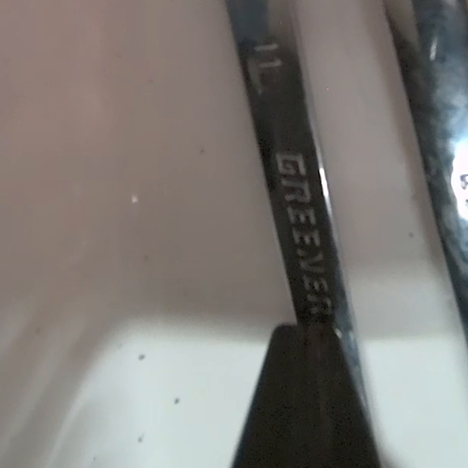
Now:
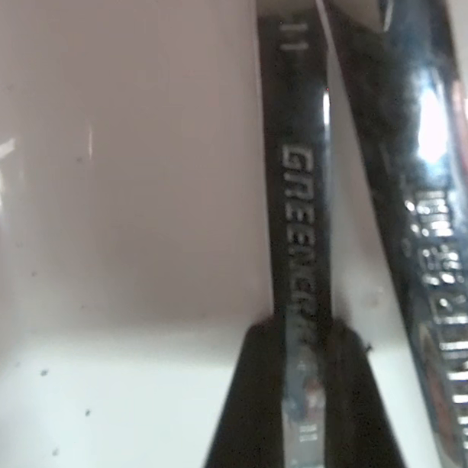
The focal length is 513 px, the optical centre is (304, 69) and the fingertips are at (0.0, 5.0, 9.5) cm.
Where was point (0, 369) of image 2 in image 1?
[105, 348]
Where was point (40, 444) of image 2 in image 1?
[128, 429]
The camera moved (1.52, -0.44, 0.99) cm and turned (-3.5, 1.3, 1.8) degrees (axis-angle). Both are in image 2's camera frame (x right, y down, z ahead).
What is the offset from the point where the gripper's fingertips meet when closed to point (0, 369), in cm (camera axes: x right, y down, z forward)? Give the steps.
Match in image 1: (105, 348)
Lens distortion: small
Corrected for the turn = (105, 348) rotated by (3.5, -1.3, -1.8) degrees = (106, 317)
Parallax in x = 106 − 0 = 106 px
Pixels from centre = 106 − 304 = -198 px
Depth = (focal length × move right − pixels from centre × move ahead) ÷ parallax = (513 × 1.52 − (-198) × 0.99) ÷ 106 = (779.76 − (-196.02)) ÷ 106 = 975.78 ÷ 106 = 9.2 cm
Right of the camera ≈ -5.5 cm
Down from the camera ≈ 5.1 cm
From the fingertips = (right, down, depth) − fingertips = (-5.5, 5.1, 9.2) − (0.0, 5.0, 9.5) = (-5.5, 0.1, -0.3) cm
Between the fingers? no
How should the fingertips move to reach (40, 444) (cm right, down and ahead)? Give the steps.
Match in image 1: (128, 429)
Lens distortion: small
Corrected for the turn = (128, 429) rotated by (3.5, -1.3, -1.8) degrees = (133, 392)
Parallax in x = 133 − 40 = 93 px
Pixels from centre = 133 − 304 = -171 px
Depth = (focal length × move right − pixels from centre × move ahead) ÷ parallax = (513 × 1.52 − (-171) × 0.99) ÷ 93 = (779.76 − (-169.29)) ÷ 93 = 949.05 ÷ 93 = 10.2 cm
Right of the camera ≈ -5.3 cm
Down from the camera ≈ 7.0 cm
From the fingertips = (right, down, depth) − fingertips = (-5.3, 7.0, 10.2) − (0.0, 5.0, 9.5) = (-5.3, 2.0, 0.7) cm
Between the fingers? no
